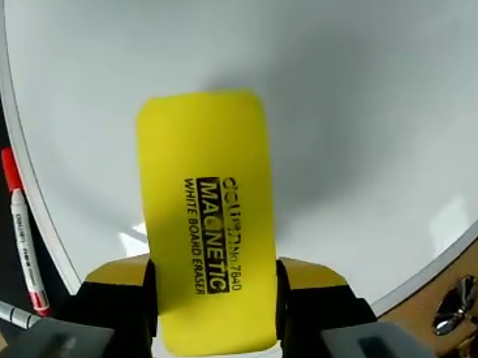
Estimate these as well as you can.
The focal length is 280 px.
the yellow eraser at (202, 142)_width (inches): 1.8
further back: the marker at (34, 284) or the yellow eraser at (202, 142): marker
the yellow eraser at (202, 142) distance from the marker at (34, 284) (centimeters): 21.2
